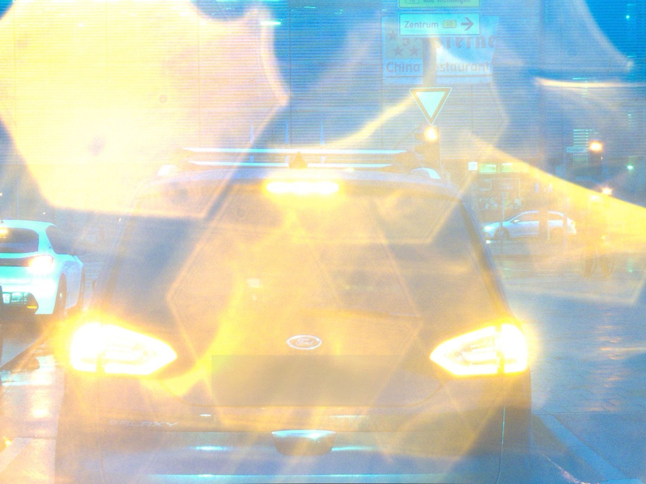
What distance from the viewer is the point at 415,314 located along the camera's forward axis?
4750mm

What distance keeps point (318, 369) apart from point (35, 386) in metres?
13.7

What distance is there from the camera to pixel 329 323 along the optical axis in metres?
4.74

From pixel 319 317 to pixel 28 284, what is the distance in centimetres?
1368

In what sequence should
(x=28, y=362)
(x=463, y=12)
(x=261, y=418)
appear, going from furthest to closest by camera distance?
(x=463, y=12) → (x=28, y=362) → (x=261, y=418)

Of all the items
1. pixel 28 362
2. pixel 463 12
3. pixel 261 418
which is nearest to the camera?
pixel 261 418

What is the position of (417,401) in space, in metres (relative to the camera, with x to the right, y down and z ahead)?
(0.32, 0.54, 4.69)

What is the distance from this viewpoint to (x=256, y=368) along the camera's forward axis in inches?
186

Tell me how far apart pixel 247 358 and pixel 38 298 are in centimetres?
1354

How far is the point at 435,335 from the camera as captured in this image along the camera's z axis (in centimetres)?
469

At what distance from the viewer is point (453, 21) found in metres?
27.0

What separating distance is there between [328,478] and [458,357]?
607 mm

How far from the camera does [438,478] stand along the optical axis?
465cm

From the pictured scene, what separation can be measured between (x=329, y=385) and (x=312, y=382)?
0.06m

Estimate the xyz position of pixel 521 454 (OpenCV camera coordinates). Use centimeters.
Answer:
(68, 72, 474)

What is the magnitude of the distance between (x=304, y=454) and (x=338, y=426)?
0.15 meters

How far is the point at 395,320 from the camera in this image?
4.76m

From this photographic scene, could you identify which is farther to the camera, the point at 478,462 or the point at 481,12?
the point at 481,12

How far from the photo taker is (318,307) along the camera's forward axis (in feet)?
15.5

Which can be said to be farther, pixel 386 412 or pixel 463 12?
pixel 463 12

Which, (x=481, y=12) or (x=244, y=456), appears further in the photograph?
(x=481, y=12)

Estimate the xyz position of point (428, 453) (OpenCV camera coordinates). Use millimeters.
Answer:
(359, 718, 4713)

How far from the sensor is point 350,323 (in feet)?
15.5
